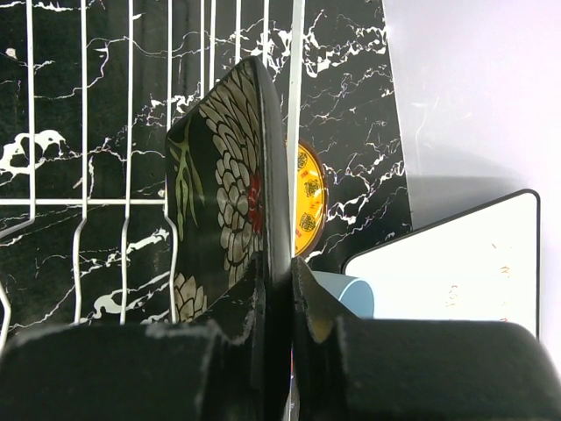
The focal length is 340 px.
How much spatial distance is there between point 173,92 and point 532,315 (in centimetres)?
62.6

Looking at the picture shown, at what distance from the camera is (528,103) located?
1.505 feet

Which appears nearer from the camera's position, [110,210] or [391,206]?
[110,210]

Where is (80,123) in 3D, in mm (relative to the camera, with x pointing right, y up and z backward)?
(-151, 67, -252)

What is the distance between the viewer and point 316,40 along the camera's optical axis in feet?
1.406

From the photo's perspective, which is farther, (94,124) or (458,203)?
(458,203)

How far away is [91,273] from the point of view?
265 millimetres

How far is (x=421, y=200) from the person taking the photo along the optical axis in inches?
24.88

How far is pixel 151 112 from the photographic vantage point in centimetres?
28.8

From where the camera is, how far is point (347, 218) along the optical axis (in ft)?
1.653

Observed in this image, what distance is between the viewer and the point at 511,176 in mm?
510

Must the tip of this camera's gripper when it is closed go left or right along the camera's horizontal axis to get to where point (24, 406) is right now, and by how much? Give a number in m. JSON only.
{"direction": "left", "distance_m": 0.021}

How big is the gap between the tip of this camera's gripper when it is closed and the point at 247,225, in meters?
0.021

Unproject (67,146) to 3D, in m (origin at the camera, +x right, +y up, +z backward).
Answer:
(-0.157, 0.049, -0.247)

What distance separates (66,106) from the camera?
0.245m

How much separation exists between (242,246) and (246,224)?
1.2 cm

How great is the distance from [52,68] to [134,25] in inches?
2.93

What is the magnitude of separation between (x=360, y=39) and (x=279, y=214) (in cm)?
46.8

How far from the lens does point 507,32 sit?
44.2cm

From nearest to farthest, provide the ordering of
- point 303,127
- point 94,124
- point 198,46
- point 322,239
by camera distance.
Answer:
point 94,124 → point 198,46 → point 303,127 → point 322,239

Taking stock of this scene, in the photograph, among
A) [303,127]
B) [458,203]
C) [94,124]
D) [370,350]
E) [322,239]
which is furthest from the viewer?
[458,203]

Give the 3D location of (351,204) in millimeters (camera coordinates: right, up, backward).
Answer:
(99, 14, -509)

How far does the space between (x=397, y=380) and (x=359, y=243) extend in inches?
20.26

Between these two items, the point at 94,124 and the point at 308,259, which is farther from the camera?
the point at 308,259

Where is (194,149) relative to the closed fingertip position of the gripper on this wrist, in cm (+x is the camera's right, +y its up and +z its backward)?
(-5.1, 5.7, -5.1)

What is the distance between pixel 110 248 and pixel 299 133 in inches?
9.78

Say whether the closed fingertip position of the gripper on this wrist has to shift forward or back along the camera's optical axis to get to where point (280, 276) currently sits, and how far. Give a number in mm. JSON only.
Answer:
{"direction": "back", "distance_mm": 36}
